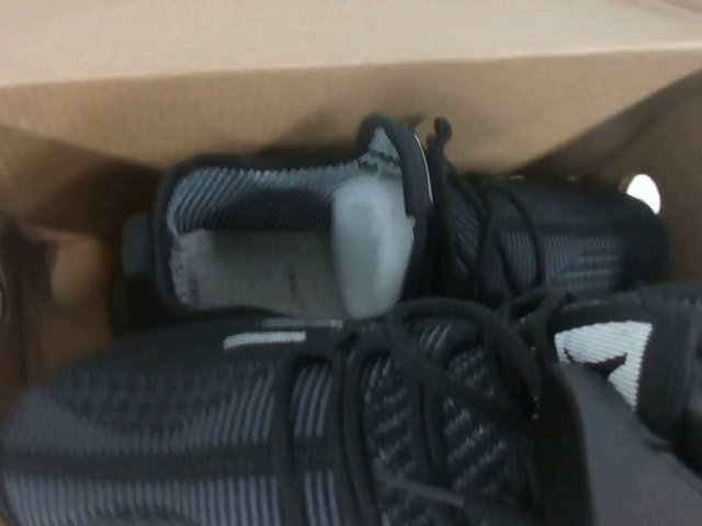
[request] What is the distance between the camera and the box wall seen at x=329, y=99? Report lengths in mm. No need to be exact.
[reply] around 232 mm
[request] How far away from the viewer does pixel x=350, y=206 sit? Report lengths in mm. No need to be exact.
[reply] around 269 mm
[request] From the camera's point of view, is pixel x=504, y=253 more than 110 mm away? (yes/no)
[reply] yes
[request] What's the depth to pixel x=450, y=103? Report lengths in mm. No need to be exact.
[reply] around 254 mm
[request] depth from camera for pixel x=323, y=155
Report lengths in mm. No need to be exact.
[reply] around 264 mm
